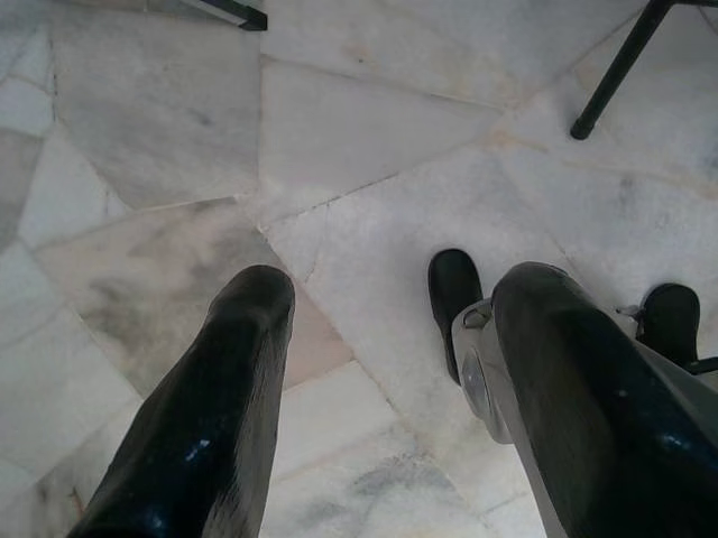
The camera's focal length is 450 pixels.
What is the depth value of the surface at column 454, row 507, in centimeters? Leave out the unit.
66.8
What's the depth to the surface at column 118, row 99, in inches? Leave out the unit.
25.9
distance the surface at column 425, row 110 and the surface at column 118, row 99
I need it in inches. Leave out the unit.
17.8
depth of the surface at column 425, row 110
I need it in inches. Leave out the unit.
24.1
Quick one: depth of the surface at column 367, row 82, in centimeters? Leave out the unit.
61.8
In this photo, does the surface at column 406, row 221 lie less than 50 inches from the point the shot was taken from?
Yes.
